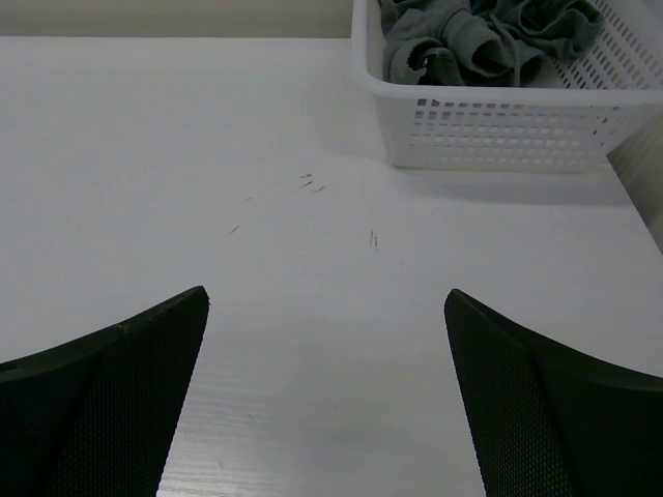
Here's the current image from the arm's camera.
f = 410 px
Query: Test item: indicate whether the thin drawstring seen at column 500, row 28 is located left or right of the gripper.
Result: Right
Query: Please say distance from gripper finger tip until the basket seen at column 557, row 126. Report lengths in centimetres.
Result: 26.9 centimetres
Query: Would the gripper still be short of the thin drawstring seen at column 500, row 28 after advancing 16 centimetres in the direction it points?
Result: Yes
